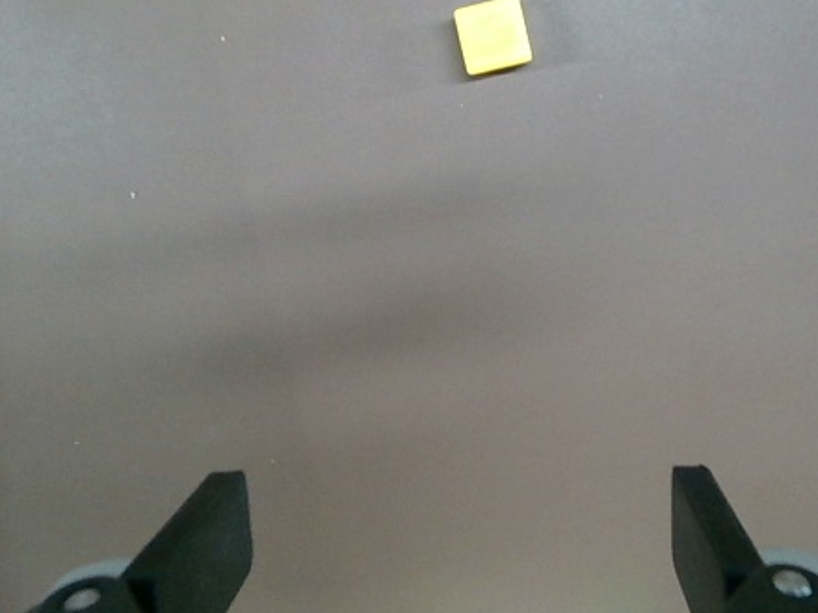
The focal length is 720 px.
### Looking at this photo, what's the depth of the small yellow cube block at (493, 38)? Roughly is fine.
about 54 centimeters

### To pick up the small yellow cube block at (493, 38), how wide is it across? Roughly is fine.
about 5 centimeters

